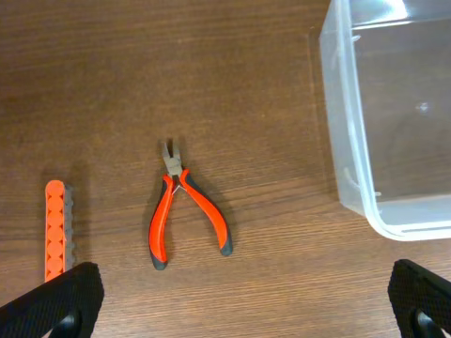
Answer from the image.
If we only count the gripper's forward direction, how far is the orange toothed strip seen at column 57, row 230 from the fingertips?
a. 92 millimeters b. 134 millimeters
b. 134 millimeters
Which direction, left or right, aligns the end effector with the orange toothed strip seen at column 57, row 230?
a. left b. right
a. left
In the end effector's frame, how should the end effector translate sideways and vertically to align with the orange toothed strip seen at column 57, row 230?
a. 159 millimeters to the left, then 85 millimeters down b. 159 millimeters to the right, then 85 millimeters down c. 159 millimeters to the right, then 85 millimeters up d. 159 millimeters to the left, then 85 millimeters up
a. 159 millimeters to the left, then 85 millimeters down
